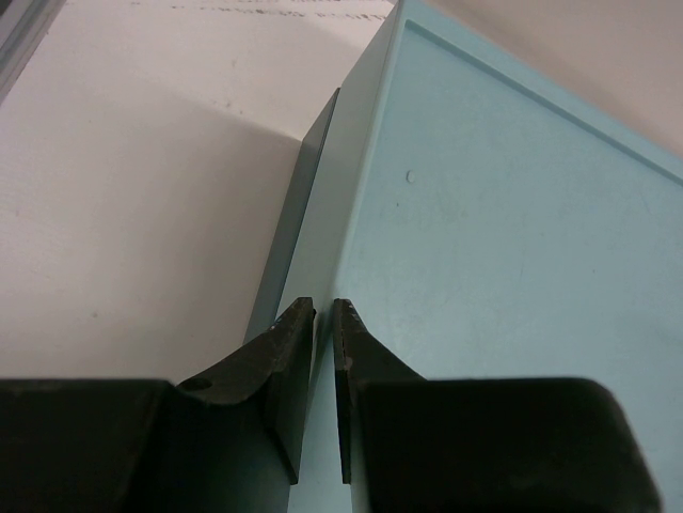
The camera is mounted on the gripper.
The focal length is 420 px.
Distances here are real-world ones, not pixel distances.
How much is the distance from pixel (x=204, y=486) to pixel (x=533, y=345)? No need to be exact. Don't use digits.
Seven inches
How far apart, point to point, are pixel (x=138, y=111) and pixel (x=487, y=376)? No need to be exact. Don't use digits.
Eleven inches
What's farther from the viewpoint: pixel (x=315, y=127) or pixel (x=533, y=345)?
Pixel (x=315, y=127)
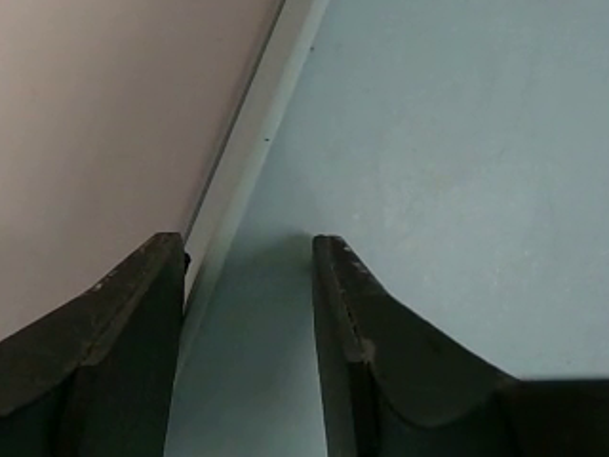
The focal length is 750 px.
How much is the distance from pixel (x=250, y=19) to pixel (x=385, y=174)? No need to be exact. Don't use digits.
Seven inches
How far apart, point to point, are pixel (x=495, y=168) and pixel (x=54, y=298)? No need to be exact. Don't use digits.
Eight inches
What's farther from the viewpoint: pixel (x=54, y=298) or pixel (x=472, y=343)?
Pixel (x=54, y=298)
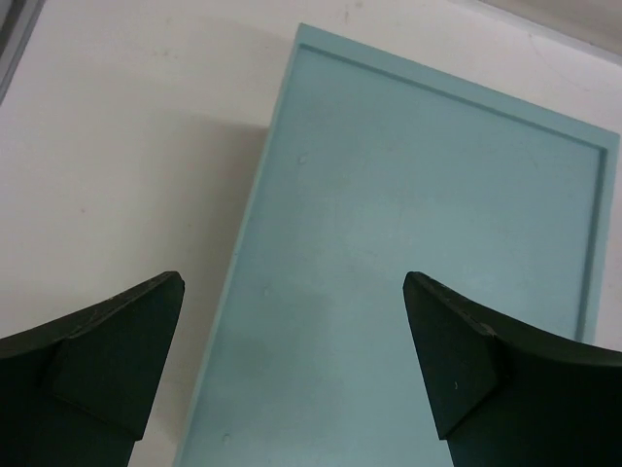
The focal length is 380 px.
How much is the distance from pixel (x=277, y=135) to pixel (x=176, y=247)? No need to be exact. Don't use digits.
Eight inches
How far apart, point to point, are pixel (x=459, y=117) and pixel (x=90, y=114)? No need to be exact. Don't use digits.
Thirteen inches
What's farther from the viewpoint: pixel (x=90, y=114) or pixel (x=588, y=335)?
Pixel (x=90, y=114)
